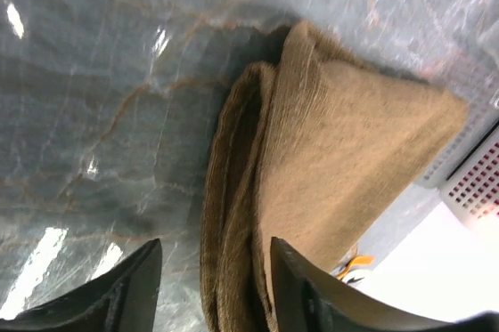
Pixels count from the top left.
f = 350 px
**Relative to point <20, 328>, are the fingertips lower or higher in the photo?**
higher

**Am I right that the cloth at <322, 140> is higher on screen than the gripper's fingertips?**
yes

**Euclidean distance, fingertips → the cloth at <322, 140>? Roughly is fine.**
68 millimetres

